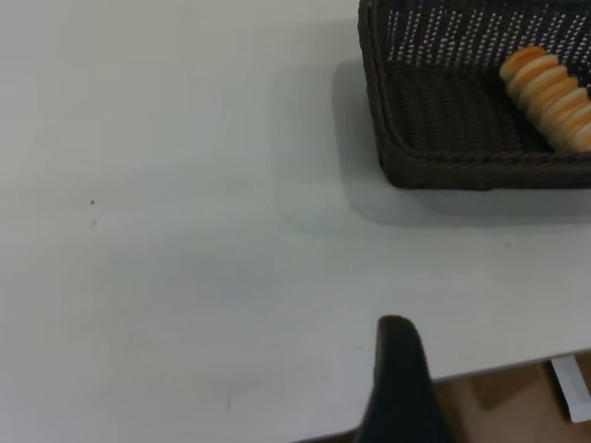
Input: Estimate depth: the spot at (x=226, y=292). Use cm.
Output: It's about 46.6 cm away.
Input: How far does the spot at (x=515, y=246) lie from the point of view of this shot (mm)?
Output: It's roughly 512 mm from the lens.
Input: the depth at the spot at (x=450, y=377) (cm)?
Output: 45.0 cm.
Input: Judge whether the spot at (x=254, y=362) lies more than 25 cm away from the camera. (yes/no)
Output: yes
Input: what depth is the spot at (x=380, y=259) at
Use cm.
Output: 49.4 cm from the camera.
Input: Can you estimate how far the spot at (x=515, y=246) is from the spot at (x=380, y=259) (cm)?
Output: It's about 12.5 cm.
